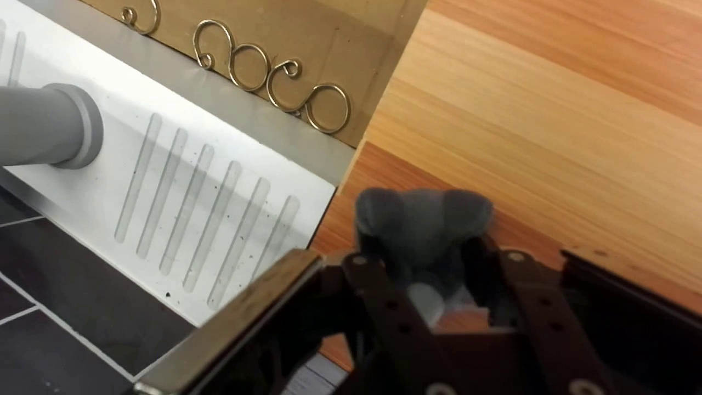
Estimate how far from the lens pixel (550,137) is.
approx. 16.0 cm
Estimate how far from the lens pixel (594,148) is.
approx. 15.6 cm
Estimate how far from the lens the teddy @ (422,219) is.
approx. 14.6 cm
Estimate how far from the lens pixel (322,49) is.
approx. 28.9 cm
Estimate how far from the lens pixel (306,224) is.
approx. 20.1 cm
